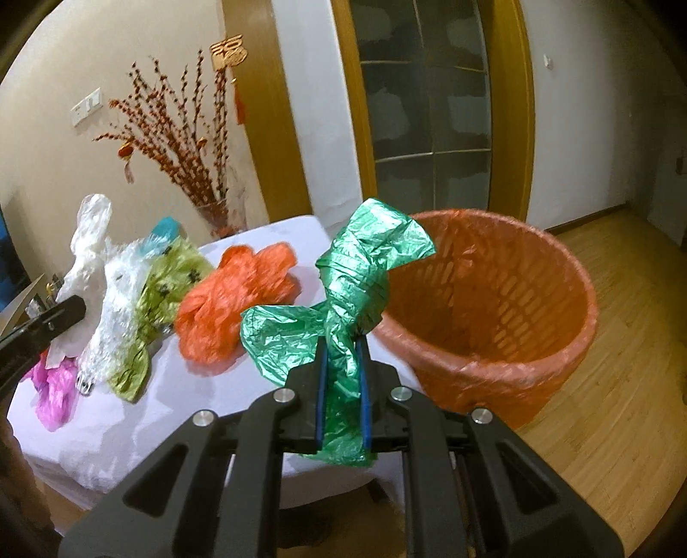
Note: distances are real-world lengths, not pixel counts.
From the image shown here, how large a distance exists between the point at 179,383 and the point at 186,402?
25mm

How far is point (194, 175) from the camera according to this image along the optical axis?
19.82 inches

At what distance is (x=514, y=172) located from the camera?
1.17 m

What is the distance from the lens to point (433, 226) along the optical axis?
1.179ft

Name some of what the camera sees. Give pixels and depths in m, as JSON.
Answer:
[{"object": "green bag", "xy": [343, 292], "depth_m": 0.121}, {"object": "orange bin", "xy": [507, 365], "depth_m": 0.152}]

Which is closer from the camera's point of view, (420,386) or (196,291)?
(420,386)

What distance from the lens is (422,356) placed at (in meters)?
0.18

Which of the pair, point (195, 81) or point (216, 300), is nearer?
point (216, 300)

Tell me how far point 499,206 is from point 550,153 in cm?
51.5

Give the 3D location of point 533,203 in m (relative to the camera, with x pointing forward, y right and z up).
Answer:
(1.244, 1.164, 0.466)

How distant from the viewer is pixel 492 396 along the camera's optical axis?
0.16 m

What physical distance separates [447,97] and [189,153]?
1280mm

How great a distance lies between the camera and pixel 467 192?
4.706 ft

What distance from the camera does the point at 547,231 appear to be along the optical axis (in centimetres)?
140.4

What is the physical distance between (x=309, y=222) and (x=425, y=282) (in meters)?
0.21

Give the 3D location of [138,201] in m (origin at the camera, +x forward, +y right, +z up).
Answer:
(0.743, -0.766, 0.299)

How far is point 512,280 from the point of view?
344 millimetres

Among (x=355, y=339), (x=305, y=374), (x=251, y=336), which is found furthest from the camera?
(x=251, y=336)
